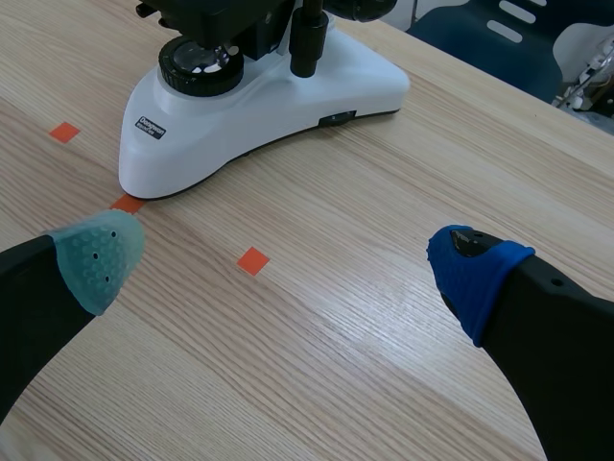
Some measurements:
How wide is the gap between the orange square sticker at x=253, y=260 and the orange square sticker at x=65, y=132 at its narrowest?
7.8 inches
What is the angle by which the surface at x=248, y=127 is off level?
87°
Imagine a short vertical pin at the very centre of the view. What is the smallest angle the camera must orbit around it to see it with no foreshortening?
60°
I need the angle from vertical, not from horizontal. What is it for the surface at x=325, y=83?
64°
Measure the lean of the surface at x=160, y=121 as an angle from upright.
70°
